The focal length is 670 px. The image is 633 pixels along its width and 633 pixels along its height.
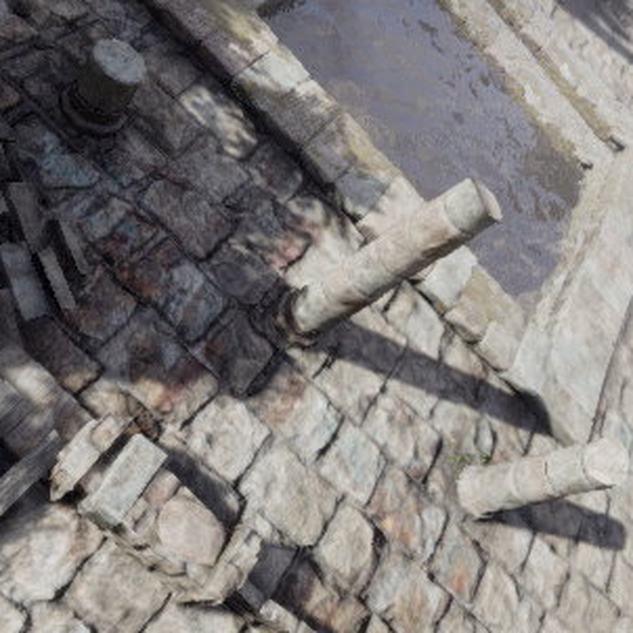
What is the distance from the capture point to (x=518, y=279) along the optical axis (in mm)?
12024

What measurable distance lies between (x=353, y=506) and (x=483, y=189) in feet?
13.5

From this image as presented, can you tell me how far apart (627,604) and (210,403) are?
7335 mm

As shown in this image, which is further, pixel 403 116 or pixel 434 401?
pixel 403 116

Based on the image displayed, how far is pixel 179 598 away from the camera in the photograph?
20.9 ft

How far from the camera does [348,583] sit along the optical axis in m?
7.66

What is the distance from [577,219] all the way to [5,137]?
1108 cm

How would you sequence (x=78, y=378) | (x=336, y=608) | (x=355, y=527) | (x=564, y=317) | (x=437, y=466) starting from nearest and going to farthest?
(x=78, y=378)
(x=336, y=608)
(x=355, y=527)
(x=437, y=466)
(x=564, y=317)

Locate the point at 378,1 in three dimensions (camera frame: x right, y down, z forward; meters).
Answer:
(1.23, -6.07, 12.68)

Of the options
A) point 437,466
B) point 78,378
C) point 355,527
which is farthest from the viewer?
point 437,466

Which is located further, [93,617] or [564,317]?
[564,317]

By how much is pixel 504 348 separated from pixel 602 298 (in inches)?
135

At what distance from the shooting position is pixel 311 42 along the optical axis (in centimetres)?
1115

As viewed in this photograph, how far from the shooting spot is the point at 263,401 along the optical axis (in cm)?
785

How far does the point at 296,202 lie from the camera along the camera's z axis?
928 cm

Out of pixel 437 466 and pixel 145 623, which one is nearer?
pixel 145 623

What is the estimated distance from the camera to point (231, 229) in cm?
849

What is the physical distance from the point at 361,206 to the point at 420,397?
2806mm

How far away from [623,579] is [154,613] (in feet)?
24.4

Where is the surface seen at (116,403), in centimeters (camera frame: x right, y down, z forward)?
(-197, 86, 692)

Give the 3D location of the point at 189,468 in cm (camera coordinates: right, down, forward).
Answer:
(-127, 156, 710)

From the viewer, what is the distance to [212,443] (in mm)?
7331

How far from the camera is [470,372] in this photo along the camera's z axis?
32.8 feet
